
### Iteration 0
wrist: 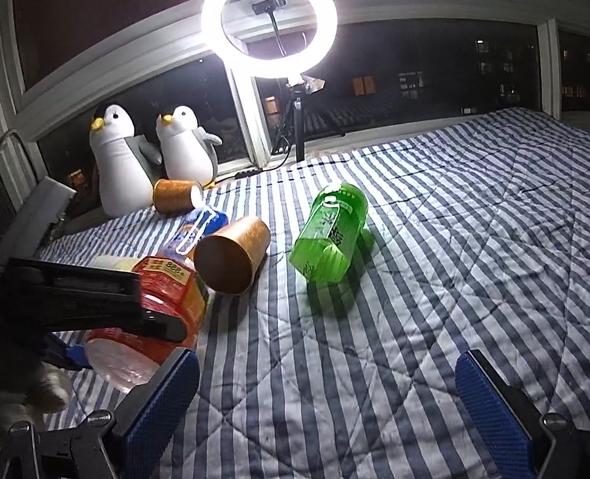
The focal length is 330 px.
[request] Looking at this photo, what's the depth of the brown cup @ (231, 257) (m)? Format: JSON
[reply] {"result_m": 0.340}

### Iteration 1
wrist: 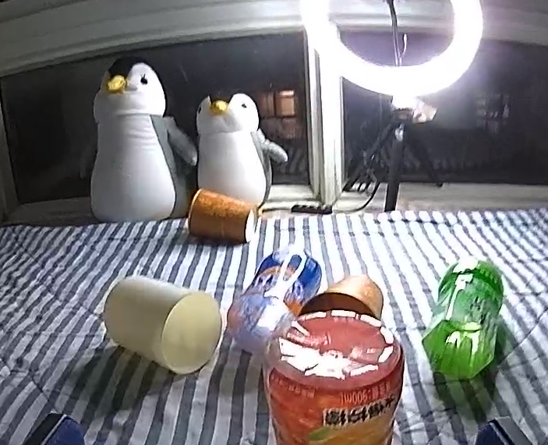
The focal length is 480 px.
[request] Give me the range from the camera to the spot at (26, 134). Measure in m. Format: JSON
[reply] {"result_m": 0.924}
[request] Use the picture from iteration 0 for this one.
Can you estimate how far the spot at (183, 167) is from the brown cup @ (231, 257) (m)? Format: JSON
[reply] {"result_m": 0.455}
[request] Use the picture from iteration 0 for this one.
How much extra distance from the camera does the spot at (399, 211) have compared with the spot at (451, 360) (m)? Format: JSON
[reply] {"result_m": 0.211}
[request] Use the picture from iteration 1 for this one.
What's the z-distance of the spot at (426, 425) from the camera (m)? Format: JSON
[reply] {"result_m": 0.325}
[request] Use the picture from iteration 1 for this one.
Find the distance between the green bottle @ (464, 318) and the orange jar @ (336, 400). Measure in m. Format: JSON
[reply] {"result_m": 0.178}
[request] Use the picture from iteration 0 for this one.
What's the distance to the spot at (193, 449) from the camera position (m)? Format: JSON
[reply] {"result_m": 0.202}
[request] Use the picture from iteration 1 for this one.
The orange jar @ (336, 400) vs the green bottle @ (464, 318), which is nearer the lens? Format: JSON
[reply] {"result": "orange jar"}
